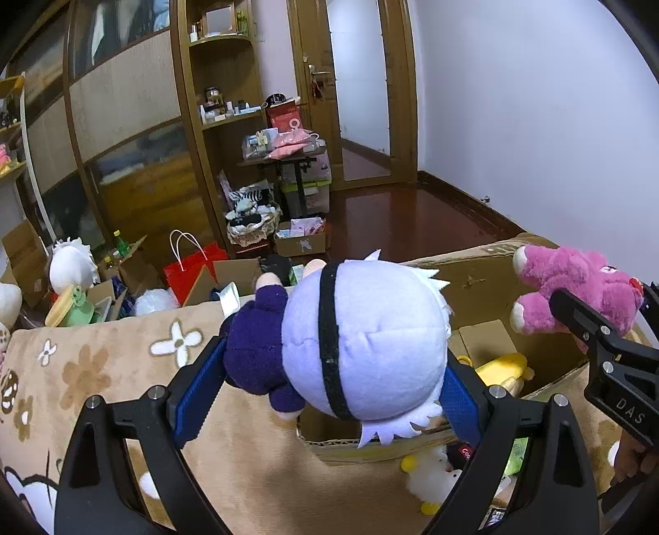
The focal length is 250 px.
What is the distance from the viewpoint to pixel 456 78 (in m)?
1.15

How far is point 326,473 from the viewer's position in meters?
0.18

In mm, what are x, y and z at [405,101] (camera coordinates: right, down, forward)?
(604, -1280, 1574)

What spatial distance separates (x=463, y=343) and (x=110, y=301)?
3.264 feet

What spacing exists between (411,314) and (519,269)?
12.0 centimetres

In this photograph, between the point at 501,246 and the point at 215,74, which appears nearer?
the point at 501,246

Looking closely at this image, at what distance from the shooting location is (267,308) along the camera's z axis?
4.18 inches

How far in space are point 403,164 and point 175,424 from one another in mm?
2175

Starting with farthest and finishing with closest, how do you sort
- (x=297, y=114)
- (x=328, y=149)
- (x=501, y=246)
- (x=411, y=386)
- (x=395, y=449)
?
1. (x=328, y=149)
2. (x=297, y=114)
3. (x=501, y=246)
4. (x=395, y=449)
5. (x=411, y=386)

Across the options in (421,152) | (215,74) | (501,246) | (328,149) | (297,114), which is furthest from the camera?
(421,152)

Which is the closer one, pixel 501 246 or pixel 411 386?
pixel 411 386

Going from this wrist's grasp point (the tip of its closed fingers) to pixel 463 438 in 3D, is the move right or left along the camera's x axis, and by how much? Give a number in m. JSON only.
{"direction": "right", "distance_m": 0.047}

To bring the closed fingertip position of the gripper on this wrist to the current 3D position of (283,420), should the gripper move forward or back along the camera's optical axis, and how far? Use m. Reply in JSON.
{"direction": "forward", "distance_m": 0.093}

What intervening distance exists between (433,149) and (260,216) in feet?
4.77

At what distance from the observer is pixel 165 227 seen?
3.844ft

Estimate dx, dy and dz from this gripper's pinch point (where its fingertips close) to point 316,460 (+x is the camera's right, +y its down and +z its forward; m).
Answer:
(-0.009, 0.143, 0.057)

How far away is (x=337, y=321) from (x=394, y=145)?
204.9cm

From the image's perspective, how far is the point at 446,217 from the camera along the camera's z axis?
1520 millimetres

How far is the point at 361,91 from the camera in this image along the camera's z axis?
5.014ft

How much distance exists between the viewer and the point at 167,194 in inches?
43.08

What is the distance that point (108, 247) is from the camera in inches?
41.95

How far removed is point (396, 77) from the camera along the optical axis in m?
1.45

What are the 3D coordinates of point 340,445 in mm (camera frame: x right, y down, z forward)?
(8, 96, 114)

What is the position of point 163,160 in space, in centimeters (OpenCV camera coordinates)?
(-82.1, -54.7, 100.8)

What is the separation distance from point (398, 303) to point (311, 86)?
1.79 m

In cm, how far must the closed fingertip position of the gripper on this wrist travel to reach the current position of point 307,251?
107.6

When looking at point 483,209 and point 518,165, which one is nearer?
point 518,165
